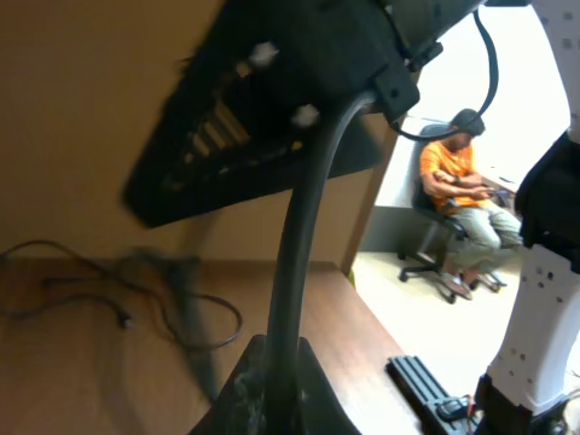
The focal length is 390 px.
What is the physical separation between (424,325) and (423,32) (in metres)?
2.511

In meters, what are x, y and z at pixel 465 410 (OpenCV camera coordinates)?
(0.259, 0.284, 0.574)

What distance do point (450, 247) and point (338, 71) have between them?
2.996 m

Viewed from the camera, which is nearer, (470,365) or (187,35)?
(187,35)

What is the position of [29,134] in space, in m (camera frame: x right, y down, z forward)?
(-0.453, -0.144, 0.673)

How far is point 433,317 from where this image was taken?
252.9cm

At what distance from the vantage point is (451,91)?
275.7 centimetres

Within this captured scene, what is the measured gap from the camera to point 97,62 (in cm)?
65.0

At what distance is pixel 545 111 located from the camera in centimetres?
302.1

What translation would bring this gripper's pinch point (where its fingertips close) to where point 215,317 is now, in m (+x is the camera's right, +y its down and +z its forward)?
(-0.133, 0.147, 0.616)

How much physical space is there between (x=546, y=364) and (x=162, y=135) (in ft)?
1.465

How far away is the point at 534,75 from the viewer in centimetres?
286.0

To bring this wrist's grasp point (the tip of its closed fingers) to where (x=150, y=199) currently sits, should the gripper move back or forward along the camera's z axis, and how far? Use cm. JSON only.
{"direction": "forward", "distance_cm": 2.8}

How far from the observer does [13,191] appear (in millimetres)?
708

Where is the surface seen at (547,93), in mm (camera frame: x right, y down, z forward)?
(1950, -936, 2953)

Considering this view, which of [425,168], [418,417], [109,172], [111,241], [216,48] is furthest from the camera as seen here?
[425,168]

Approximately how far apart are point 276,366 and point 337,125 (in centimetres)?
6.5

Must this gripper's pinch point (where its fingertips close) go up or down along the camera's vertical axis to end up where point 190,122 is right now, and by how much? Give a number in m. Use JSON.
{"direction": "up", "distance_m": 0.062}

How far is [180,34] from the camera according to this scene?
2.188 feet

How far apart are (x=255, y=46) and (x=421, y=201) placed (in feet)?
9.430

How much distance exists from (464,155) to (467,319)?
43.49 inches

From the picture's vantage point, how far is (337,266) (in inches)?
39.49

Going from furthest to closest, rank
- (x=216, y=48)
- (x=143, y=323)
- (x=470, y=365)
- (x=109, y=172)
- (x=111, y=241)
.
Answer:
1. (x=470, y=365)
2. (x=111, y=241)
3. (x=109, y=172)
4. (x=143, y=323)
5. (x=216, y=48)

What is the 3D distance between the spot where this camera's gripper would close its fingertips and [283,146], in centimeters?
6.2

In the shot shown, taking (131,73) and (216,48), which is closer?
(216,48)

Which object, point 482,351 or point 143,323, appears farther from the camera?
point 482,351

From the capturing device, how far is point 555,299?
36.3 cm
